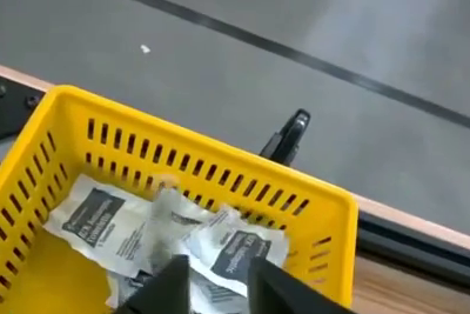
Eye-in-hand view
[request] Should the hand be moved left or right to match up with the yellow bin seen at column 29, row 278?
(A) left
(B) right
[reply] A
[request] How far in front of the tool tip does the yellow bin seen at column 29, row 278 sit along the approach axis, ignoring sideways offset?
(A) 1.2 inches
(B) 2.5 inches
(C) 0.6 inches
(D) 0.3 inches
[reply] B
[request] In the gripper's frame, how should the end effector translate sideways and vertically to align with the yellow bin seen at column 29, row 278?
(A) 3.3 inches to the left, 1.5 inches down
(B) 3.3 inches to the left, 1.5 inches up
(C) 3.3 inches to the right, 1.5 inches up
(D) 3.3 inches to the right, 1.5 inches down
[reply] A
